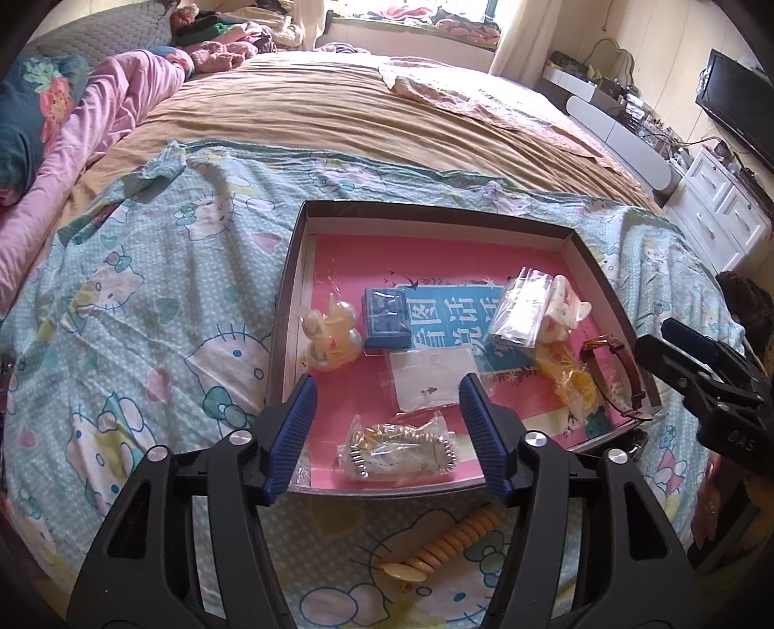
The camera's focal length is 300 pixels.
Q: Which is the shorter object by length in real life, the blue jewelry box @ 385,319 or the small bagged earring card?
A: the blue jewelry box
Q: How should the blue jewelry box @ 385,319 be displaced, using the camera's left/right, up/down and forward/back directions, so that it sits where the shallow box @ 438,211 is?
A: 5.0 cm to the right / 9.9 cm up / 7.6 cm forward
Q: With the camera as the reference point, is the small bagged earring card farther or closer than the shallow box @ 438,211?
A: closer
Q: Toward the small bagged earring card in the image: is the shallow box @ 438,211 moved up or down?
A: down
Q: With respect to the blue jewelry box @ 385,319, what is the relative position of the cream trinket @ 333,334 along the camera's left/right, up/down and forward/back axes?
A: 3.1 cm to the left / 0.9 cm down / 1.7 cm back
